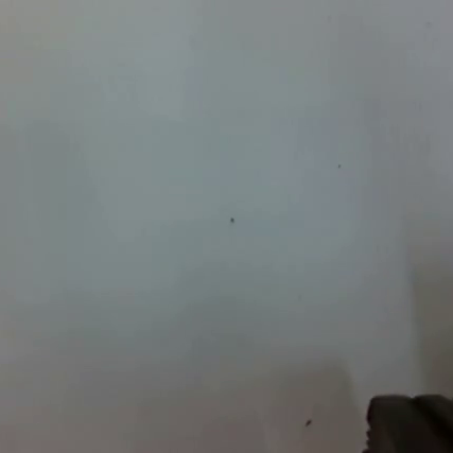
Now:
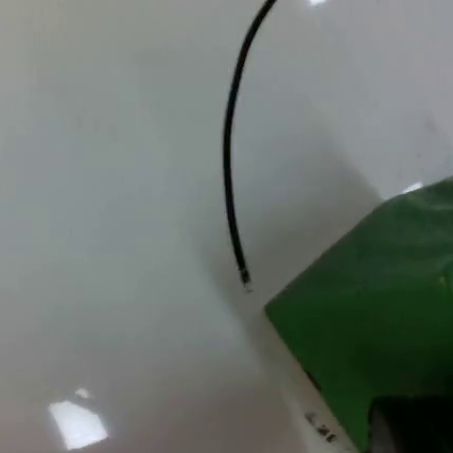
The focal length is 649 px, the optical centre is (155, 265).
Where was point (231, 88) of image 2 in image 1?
out of view
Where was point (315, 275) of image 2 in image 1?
out of view
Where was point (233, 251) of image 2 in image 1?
out of view
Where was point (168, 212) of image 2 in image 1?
out of view
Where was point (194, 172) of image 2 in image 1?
out of view
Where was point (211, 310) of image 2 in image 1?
out of view
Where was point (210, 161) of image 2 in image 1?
out of view
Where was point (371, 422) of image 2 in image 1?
on the gripper
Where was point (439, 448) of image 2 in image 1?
on the gripper
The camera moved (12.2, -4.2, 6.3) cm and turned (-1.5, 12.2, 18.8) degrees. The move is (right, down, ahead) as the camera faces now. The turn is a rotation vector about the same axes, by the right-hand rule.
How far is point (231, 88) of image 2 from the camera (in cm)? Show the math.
In image 1: out of view, so can't triangulate
Depth by eye ≈ 15.9 cm
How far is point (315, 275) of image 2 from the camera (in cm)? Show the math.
In image 1: out of view, so can't triangulate
Depth by eye ≈ 14.7 cm
